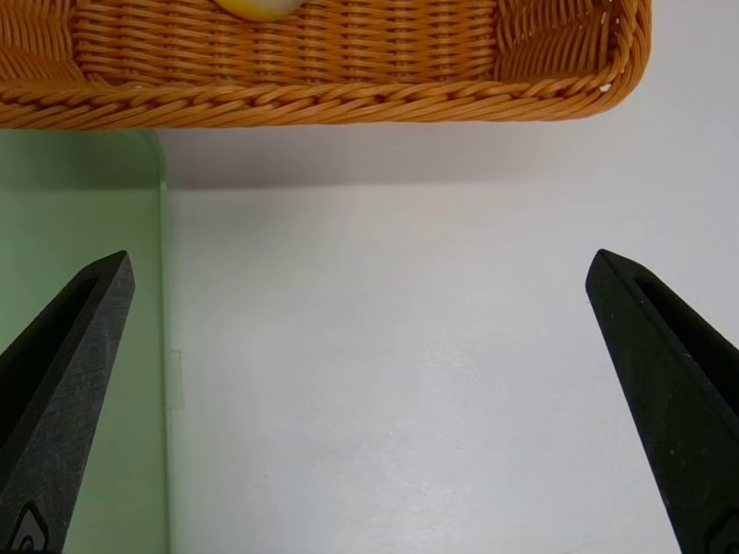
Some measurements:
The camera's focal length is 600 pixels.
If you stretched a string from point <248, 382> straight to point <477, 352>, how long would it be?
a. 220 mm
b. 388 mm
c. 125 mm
c.
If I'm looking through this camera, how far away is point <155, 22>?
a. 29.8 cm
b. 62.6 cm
a.
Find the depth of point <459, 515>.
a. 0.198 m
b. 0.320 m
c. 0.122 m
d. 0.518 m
b.
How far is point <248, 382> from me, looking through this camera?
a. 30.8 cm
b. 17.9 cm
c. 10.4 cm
a.
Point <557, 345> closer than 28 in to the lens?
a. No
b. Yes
b.
